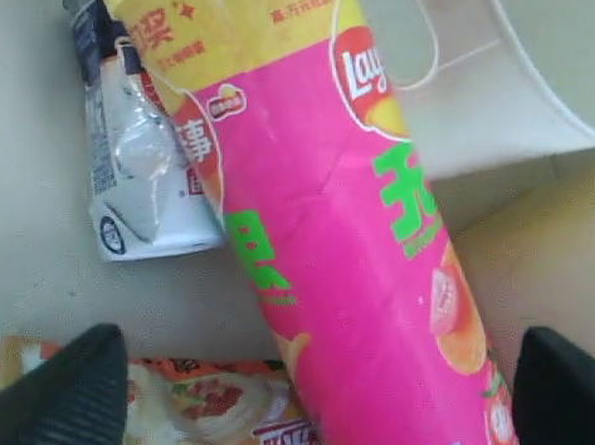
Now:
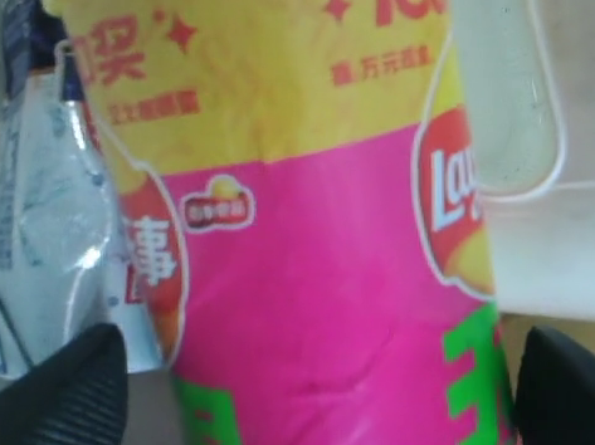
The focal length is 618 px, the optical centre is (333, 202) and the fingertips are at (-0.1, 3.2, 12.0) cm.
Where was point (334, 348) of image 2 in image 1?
[305, 171]
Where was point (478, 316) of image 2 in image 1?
[395, 150]
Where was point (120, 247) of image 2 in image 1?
[179, 159]
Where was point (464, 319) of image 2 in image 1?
[385, 152]
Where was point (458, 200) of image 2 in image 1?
[366, 80]
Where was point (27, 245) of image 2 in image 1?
[122, 168]
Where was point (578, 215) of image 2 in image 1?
[456, 85]
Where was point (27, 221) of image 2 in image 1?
[119, 153]
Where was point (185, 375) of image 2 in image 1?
[230, 208]
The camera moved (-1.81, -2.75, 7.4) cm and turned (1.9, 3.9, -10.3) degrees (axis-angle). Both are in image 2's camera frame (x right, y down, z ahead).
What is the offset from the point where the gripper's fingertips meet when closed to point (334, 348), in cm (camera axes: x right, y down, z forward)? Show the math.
In image 1: (305, 171)
Lens distortion: small
Corrected for the turn = (305, 171) rotated by (-1.9, -3.9, 10.3) degrees = (267, 183)
Disparity in y = 183 - 348 = -165 px
Pixels from centre = 183 - 202 = -19 px
Depth = (focal length × move down - pixels from centre × move ahead) / disparity = (618 × (-2.75) - (-19) × 7.4) / (-165) = (-1699.5 - (-140.6)) / (-165) = -1558.9 / (-165) = 9.4 cm
Right of the camera = (x - centre x) × depth / focal length = (334 - 333) × 9.4 / 618 = 0.0 cm
Down from the camera = (y - centre y) × depth / focal length = (348 - 202) × 9.4 / 618 = 2.2 cm
Offset = (right, down, depth) - fingertips = (0.0, 2.2, 9.4) - (-0.1, 3.2, 12.0) = (0.1, -1.0, -2.6) cm
Between the fingers? maybe
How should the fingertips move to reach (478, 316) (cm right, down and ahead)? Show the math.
In image 1: (395, 150)
Lens distortion: small
Corrected for the turn = (395, 150) rotated by (-1.9, -3.9, 10.3) degrees = (359, 179)
Disparity in y = 179 - 316 = -137 px
Pixels from centre = 179 - 202 = -23 px
Depth = (focal length × move down - pixels from centre × move ahead) / disparity = (618 × (-2.75) - (-23) × 7.4) / (-137) = (-1699.5 - (-170.2)) / (-137) = -1529.3 / (-137) = 11.2 cm
Right of the camera = (x - centre x) × depth / focal length = (478 - 333) × 11.2 / 618 = 2.6 cm
Down from the camera = (y - centre y) × depth / focal length = (316 - 202) × 11.2 / 618 = 2.1 cm
Offset = (right, down, depth) - fingertips = (2.6, 2.1, 11.2) - (-0.1, 3.2, 12.0) = (2.7, -1.1, -0.8) cm
Between the fingers? maybe
